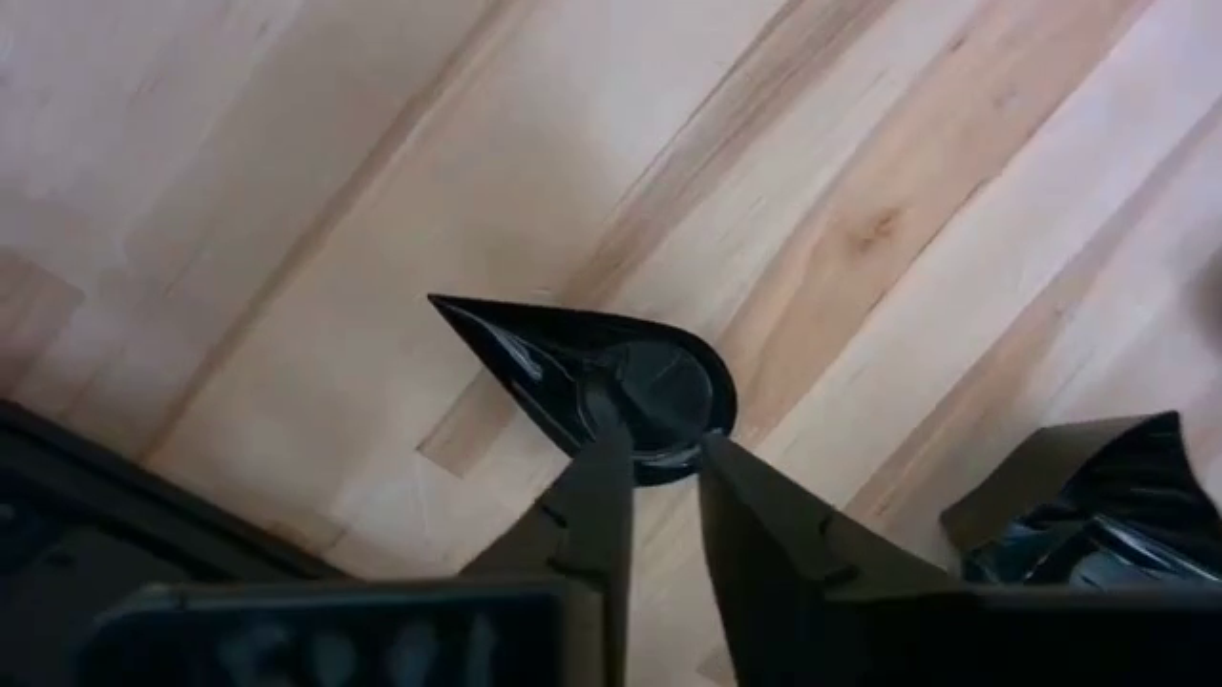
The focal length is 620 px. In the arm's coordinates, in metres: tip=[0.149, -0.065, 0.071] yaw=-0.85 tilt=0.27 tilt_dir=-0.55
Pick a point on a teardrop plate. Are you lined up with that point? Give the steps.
Teardrop plate: pixel (571, 363)
Going straight down, the gripper lands at: (593, 359)
Offset right in the image: about -0.005 m
Offset up in the image: about -0.001 m
Image right, in the arm's axes = (cos(yaw), sin(yaw)) = (cos(-0.85), sin(-0.85)) = (0.660, -0.751)
Image up, in the arm's axes = (-sin(yaw), cos(yaw)) = (0.751, 0.660)
Move = offset right * image right + offset up * image up = -0.005 * (0.660, -0.751) + (-0.001) * (0.751, 0.660) = (-0.004, 0.003) m
New position = tip + move = (0.149, -0.065) + (-0.004, 0.003) = (0.145, -0.062) m
Distance to move = sqrt((-0.004)^2 + 0.003^2) = 0.005 m
Lined up (within 0.02 m)? 0.005 < 0.02, so yes
